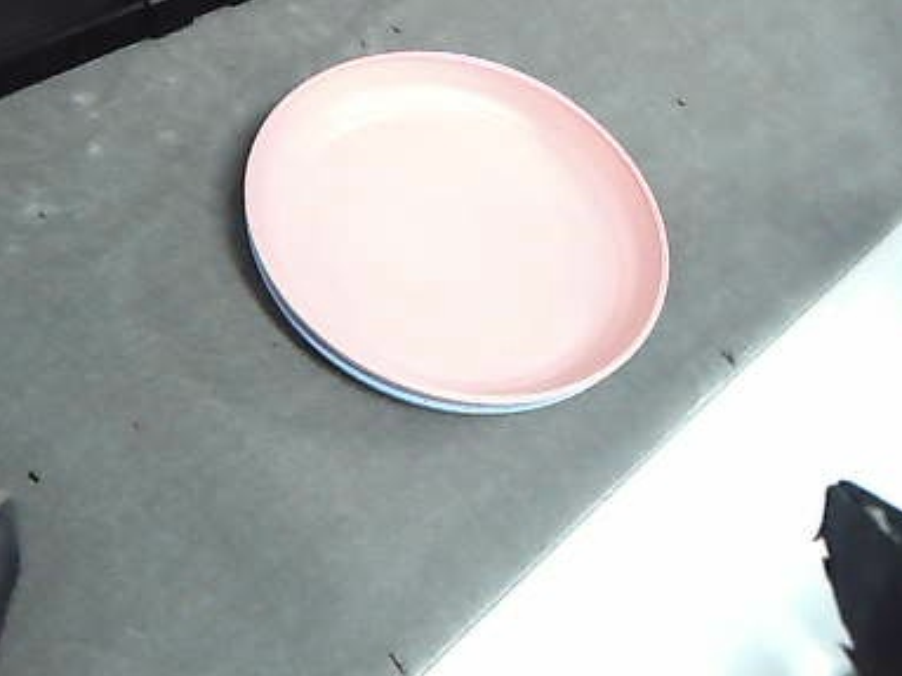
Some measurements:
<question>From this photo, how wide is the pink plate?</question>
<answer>0.203 metres</answer>
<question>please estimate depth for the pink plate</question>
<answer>0.521 metres</answer>
